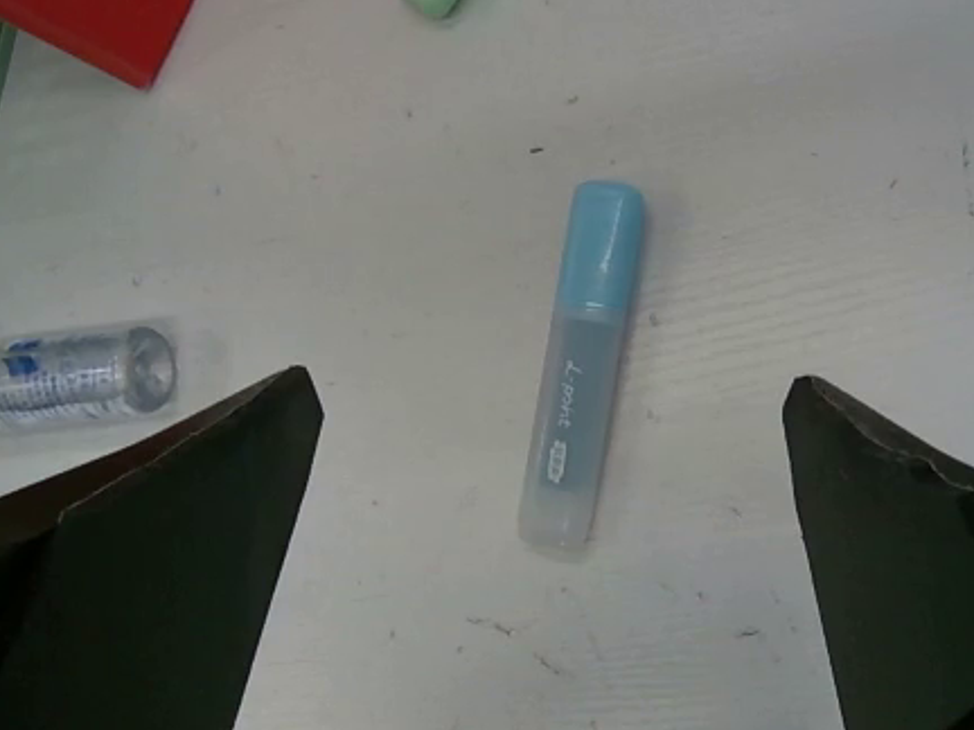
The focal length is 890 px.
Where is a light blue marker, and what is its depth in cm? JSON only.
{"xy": [594, 285], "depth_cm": 28.3}
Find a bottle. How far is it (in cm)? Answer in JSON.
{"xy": [82, 375], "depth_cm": 31.0}
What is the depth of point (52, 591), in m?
0.077
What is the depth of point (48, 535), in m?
0.080
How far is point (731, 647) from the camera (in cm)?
27.2
